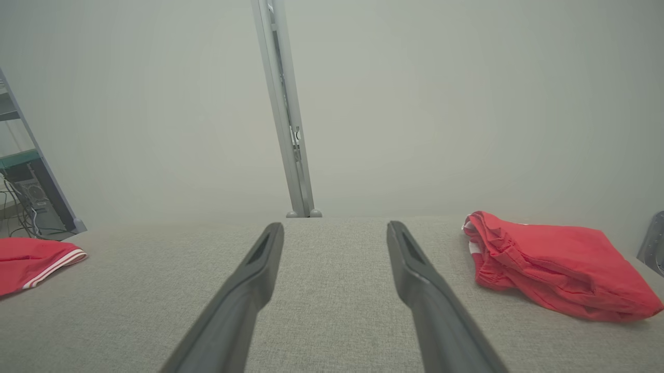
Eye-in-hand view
| measured depth of the surface at (153, 139) (centimeters) | 81 |
| the surface at (511, 139) camera range (centimeters) | 63 |
| lens-to-surface at (359, 185) distance (centimeters) | 77 |
| viewer distance to the surface at (95, 126) (centimeters) | 83 |
